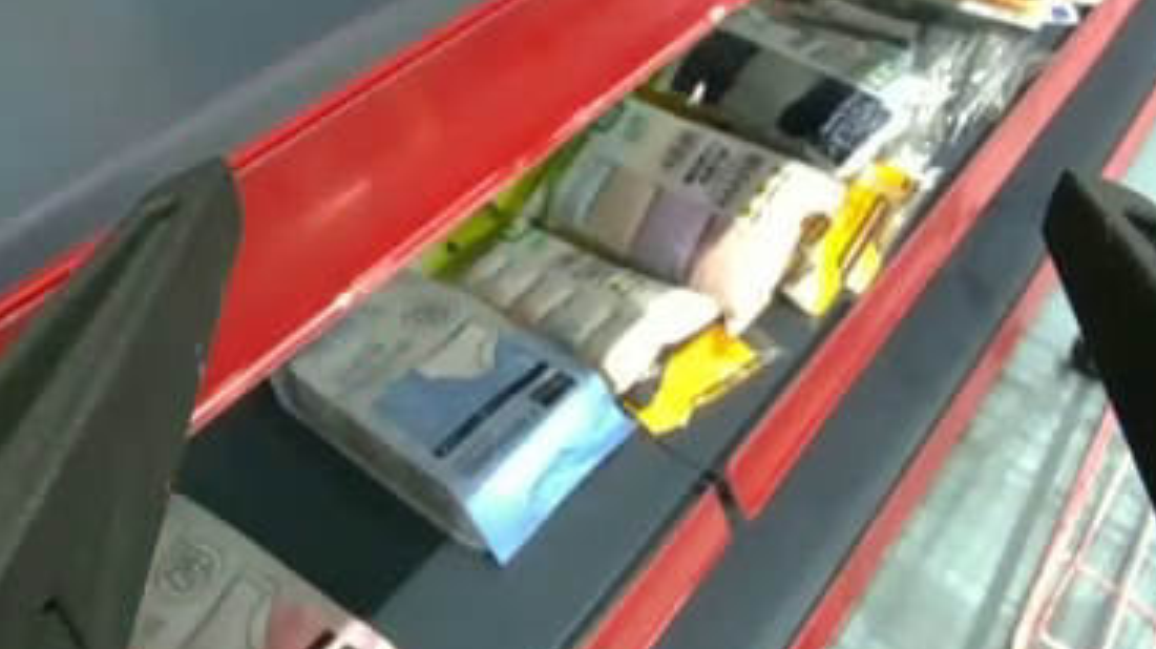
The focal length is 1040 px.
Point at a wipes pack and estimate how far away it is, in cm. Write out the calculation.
Position in the image: (452, 401)
Opposite edges: (387, 486), (514, 326)
Apparent span = sqrt((514 - 387)^2 + (486 - 326)^2) = 204 px
True span: about 12.4 cm
Depth = focal length * true span / apparent span = 1040 * 12.4 / 204 = 63.2 cm
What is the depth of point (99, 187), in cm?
18.0
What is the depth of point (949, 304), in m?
1.21
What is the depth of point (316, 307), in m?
0.21
